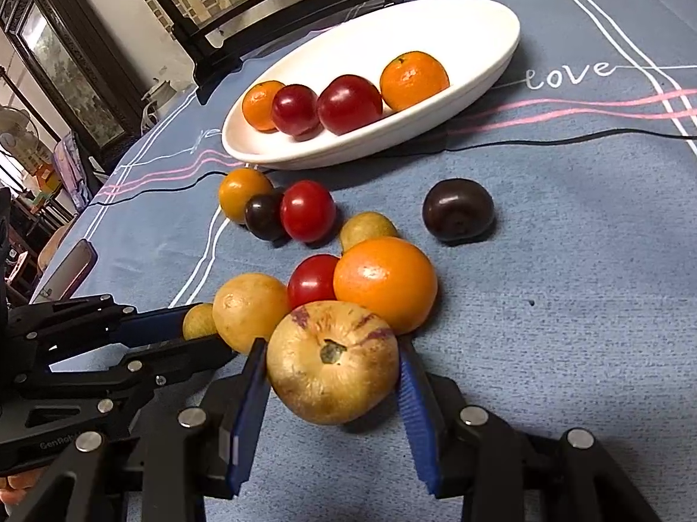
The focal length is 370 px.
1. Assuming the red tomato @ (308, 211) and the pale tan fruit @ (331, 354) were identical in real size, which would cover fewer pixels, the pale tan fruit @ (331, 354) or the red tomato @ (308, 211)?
the red tomato
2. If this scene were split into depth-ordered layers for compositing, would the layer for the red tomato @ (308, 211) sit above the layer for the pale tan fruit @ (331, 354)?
no
